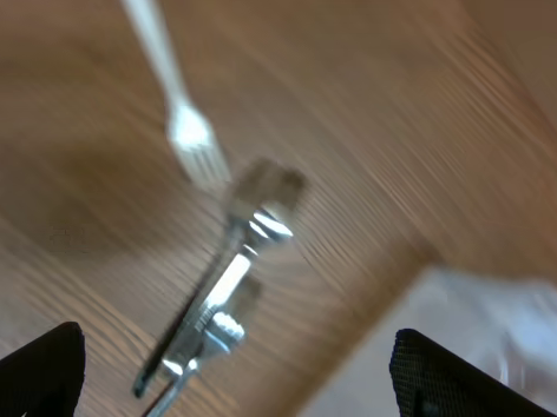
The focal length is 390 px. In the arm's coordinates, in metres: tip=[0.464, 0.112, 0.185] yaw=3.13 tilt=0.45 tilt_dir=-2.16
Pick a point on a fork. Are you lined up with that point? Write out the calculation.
Fork: at (190, 134)
Going straight down, the gripper lands at: (171, 230)
Gap right in the picture ≈ 0.014 m
Gap up in the picture ≈ 0.070 m
Picture right, in the arm's axes = (cos(yaw), sin(yaw)) = (cos(3.13), sin(3.13)) = (-1.000, 0.012)
Picture up, in the arm's axes = (-sin(yaw), cos(yaw)) = (-0.012, -1.000)
Move = gap right × picture right + gap up × picture up = 0.014 × (-1.000, 0.012) + 0.070 × (-0.012, -1.000) = (-0.015, -0.070) m
Goal = tip + move = (0.464, 0.112) + (-0.015, -0.070) = (0.449, 0.042) m
Length of the move = √((-0.015)² + (-0.070)²) = 0.072 m
Lined up (within 0.02 m)? 0.072 ≥ 0.02, so no
